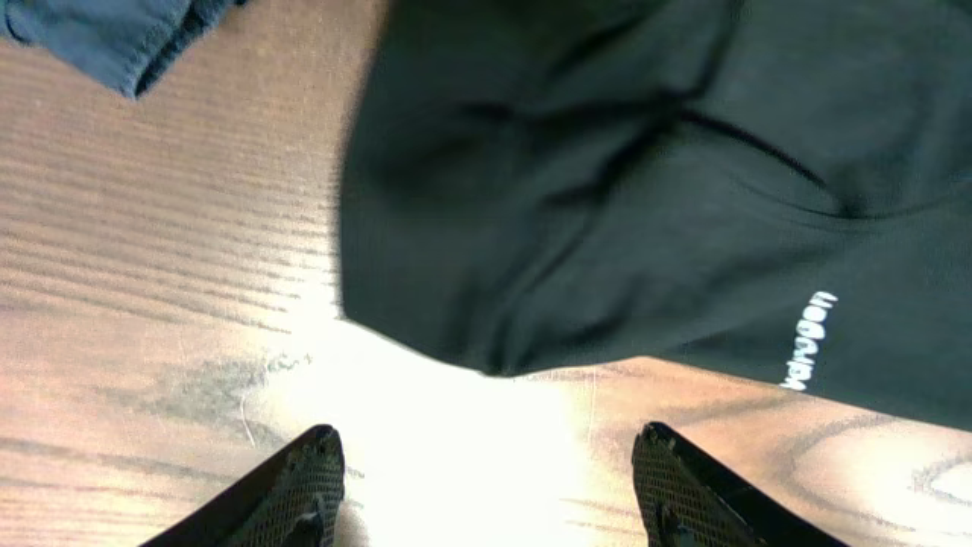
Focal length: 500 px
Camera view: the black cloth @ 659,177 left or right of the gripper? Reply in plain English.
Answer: Right, as far as I can tell.
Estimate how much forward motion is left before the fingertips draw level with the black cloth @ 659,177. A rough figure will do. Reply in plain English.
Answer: Approx. 14 centimetres.
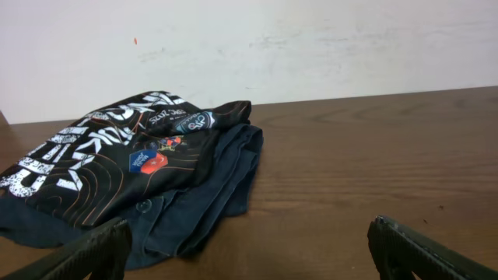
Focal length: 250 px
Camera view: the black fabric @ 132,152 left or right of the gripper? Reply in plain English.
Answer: Left, as far as I can tell.
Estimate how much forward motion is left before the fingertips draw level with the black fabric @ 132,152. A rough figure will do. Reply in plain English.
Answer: Approx. 17 centimetres.
